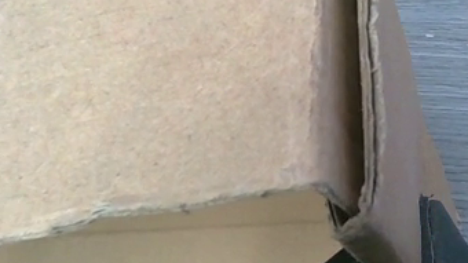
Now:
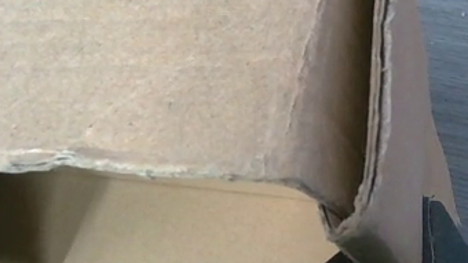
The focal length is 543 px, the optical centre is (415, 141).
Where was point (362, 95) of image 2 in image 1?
moved
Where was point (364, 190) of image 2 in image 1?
moved
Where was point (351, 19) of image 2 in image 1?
moved
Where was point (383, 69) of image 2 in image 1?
moved
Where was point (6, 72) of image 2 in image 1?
moved
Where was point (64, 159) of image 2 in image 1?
moved
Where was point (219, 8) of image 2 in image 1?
moved
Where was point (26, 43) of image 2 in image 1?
moved
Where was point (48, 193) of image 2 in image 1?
out of view
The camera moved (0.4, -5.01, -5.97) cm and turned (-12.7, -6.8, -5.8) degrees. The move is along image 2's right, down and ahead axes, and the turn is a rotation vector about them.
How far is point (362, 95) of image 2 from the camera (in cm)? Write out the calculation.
Same point in image 1: it moved, so can't triangulate
Depth by eye ≈ 8.0 cm
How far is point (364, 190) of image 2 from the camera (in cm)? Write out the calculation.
Same point in image 1: it moved, so can't triangulate
Depth by eye ≈ 7.3 cm
